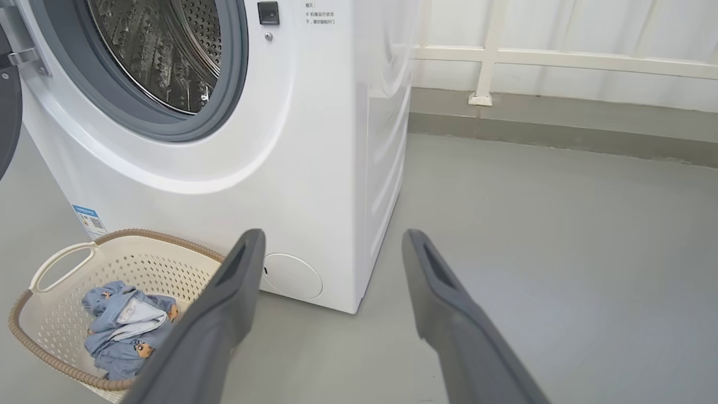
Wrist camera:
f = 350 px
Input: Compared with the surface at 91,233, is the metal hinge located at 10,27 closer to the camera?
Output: yes
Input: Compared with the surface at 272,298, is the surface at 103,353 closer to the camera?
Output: yes
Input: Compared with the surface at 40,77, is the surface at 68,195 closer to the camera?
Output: no
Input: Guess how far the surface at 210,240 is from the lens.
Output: 55.3 centimetres
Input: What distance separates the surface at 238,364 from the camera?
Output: 51.7 centimetres
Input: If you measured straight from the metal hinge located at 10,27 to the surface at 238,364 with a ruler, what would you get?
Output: 56.6 centimetres
